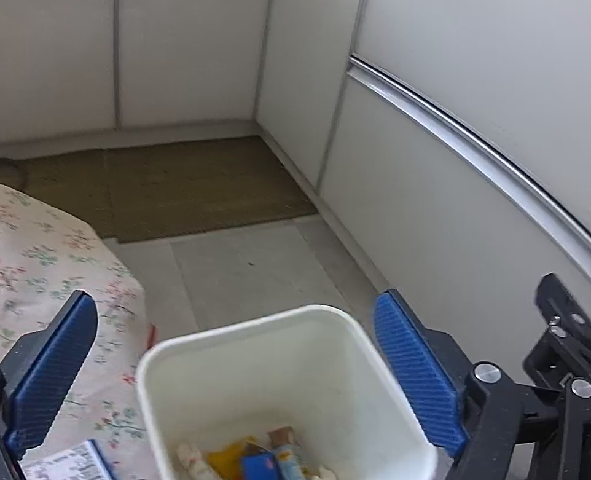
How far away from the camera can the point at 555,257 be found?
0.373 m

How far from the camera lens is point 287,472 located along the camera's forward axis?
1.415 ft

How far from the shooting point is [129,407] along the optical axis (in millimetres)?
268

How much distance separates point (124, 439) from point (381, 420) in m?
0.240

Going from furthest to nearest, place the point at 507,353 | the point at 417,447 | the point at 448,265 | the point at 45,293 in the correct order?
the point at 448,265 → the point at 507,353 → the point at 45,293 → the point at 417,447

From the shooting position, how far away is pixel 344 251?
33.68 inches

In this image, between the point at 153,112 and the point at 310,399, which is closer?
the point at 310,399

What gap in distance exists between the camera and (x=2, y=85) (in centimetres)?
65.7

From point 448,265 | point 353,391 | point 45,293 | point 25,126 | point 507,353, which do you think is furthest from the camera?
point 25,126

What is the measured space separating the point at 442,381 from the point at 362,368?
0.997ft

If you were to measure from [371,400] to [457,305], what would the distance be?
24.4 centimetres

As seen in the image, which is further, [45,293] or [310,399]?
[310,399]

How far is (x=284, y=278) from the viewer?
760 millimetres

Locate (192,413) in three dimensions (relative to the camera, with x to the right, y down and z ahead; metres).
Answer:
(-0.117, 0.215, 0.417)

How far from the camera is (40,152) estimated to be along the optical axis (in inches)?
33.21

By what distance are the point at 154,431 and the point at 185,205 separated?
2.180ft

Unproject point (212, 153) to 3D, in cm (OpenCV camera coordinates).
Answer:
(-23.5, -24.4, 103.9)

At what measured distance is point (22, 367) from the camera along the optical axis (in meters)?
0.068

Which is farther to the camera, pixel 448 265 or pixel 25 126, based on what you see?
pixel 25 126

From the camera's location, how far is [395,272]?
653 millimetres

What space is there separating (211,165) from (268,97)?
9.54 inches

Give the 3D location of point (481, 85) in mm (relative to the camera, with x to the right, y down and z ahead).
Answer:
(249, -188, 422)

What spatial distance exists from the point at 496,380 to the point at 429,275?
1.735 feet
